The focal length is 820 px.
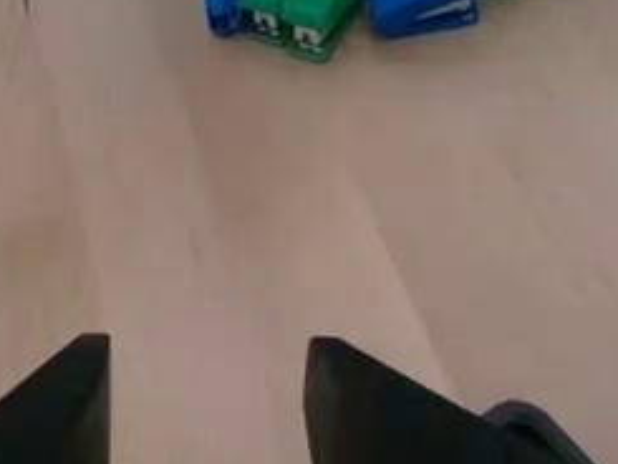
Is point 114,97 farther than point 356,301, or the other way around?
point 114,97

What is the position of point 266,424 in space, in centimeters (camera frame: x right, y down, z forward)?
(-1.3, 5.6, 24.2)

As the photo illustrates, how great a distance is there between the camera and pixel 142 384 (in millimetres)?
251

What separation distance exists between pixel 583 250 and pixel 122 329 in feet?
0.469

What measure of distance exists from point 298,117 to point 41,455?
0.796ft

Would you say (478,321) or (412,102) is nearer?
(478,321)

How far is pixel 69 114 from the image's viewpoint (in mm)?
312

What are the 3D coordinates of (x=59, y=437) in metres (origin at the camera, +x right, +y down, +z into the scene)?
(-0.022, 0.019, 0.071)

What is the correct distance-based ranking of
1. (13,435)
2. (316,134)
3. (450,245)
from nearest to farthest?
(13,435), (450,245), (316,134)

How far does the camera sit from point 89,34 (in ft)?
1.100

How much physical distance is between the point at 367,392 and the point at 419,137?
0.690 feet

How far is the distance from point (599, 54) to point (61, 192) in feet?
0.635

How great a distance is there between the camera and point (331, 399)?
0.318ft

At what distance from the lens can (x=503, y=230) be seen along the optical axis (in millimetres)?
271

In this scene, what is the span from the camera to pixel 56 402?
0.078m

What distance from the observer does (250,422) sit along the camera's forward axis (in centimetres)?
24.2

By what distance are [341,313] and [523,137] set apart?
0.087 m

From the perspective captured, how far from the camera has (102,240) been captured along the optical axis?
0.918 feet

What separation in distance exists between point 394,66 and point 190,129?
0.255 ft

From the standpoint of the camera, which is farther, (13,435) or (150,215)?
(150,215)

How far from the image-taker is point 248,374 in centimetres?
25.0

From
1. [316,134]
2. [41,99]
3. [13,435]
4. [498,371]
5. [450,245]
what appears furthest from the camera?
[41,99]

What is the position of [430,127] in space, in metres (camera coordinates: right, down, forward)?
(0.040, -0.036, 0.295)
